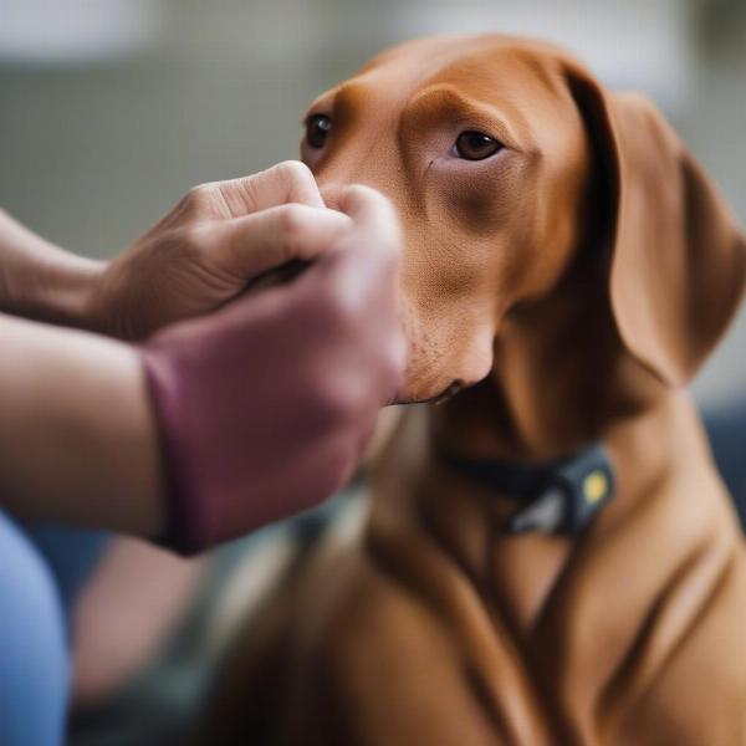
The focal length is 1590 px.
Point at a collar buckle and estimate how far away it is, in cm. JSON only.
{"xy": [568, 495], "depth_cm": 64.5}
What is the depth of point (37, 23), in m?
0.757
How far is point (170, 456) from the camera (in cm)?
42.5
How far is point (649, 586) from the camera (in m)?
0.643
